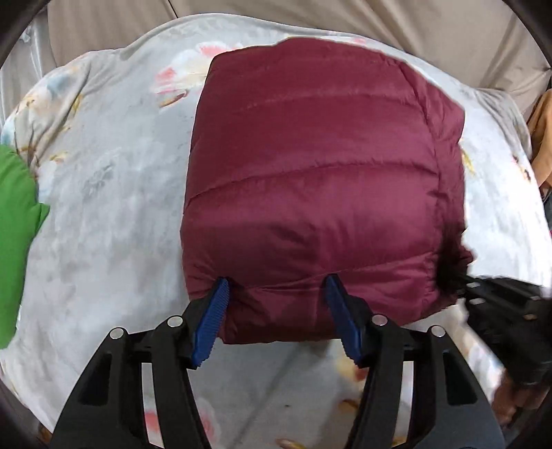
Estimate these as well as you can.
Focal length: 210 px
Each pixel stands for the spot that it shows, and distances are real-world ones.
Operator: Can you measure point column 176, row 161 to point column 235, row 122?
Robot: Approx. 13.3 centimetres
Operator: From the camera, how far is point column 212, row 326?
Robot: Approx. 8.0 centimetres
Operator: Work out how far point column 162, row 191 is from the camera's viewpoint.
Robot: Approx. 20.7 centimetres
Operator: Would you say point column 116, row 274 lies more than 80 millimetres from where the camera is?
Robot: Yes
